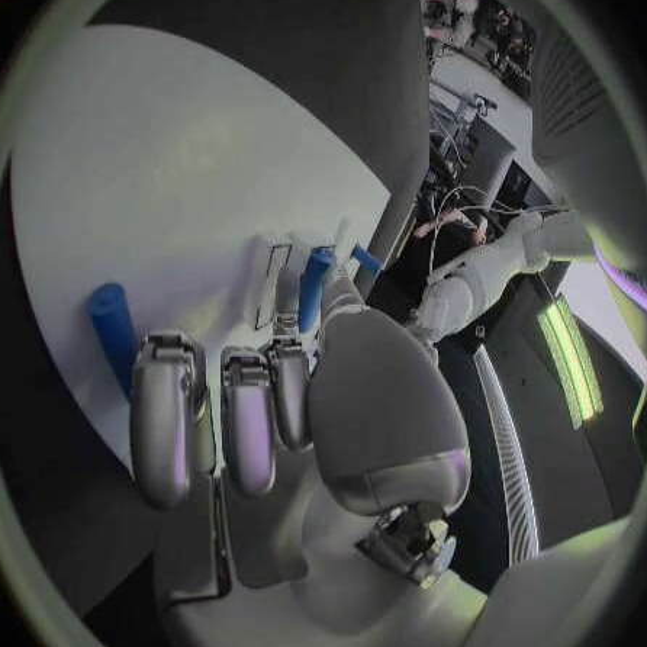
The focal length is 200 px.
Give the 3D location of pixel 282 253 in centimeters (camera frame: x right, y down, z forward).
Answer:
(-2.6, -3.6, 11.9)

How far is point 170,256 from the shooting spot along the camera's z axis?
68mm

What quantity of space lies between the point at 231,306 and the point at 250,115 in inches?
3.56

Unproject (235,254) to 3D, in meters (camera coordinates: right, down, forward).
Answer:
(-0.050, -0.032, 0.103)

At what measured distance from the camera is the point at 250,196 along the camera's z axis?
91mm

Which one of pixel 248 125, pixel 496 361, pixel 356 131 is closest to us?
pixel 248 125

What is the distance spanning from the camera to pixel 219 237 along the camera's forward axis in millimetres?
87

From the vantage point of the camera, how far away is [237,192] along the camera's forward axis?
3.25 inches

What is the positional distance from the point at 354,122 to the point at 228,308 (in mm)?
150

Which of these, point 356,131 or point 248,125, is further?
point 356,131

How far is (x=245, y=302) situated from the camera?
13.2cm

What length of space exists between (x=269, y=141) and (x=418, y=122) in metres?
0.319

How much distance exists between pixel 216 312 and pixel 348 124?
0.483 feet

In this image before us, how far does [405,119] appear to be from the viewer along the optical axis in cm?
19.7

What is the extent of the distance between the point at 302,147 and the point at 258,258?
6.3 cm

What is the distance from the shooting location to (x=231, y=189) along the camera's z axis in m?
0.079

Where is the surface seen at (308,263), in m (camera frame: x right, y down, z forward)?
(-0.011, -0.035, 0.140)

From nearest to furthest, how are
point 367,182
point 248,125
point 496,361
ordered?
point 248,125 → point 367,182 → point 496,361

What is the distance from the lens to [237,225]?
0.094m

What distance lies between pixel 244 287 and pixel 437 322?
321mm

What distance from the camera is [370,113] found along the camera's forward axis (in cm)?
13.4

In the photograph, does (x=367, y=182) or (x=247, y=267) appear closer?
(x=247, y=267)

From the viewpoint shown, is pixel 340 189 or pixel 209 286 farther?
pixel 340 189
